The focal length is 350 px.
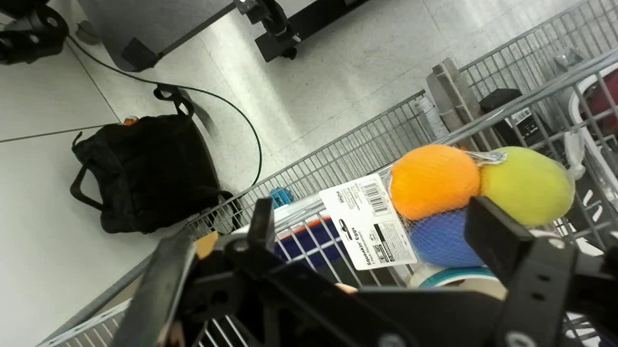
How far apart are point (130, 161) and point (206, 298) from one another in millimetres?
812

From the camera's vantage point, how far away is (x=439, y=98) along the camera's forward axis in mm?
869

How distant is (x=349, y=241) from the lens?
1.302 feet

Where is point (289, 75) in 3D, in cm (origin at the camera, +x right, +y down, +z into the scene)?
(-5.7, -30.3, 109.1)

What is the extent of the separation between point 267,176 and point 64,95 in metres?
0.642

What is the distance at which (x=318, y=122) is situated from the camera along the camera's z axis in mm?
1108

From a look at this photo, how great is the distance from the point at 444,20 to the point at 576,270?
103.1 centimetres

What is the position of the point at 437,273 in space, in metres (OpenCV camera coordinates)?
(0.129, 0.100, 0.356)

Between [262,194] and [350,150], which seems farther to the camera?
[262,194]

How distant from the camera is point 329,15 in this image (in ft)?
3.074

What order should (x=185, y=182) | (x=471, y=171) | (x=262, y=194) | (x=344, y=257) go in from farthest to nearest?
(x=262, y=194)
(x=185, y=182)
(x=344, y=257)
(x=471, y=171)

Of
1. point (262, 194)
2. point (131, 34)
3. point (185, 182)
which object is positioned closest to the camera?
point (131, 34)

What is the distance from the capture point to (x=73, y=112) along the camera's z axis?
1.035 meters

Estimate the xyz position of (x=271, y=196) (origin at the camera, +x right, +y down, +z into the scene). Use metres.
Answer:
(-0.118, 0.072, 1.125)

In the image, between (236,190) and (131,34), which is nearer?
(131,34)

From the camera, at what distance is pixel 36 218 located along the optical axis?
79.0cm

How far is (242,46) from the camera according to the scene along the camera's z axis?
1.097m

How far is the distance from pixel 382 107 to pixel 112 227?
2.609 ft

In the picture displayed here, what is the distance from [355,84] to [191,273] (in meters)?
1.018

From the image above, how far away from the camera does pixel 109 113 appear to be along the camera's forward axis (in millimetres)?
1156

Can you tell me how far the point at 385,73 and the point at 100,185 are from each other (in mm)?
821

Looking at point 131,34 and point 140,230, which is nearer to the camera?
point 131,34

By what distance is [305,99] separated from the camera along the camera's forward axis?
1099 mm
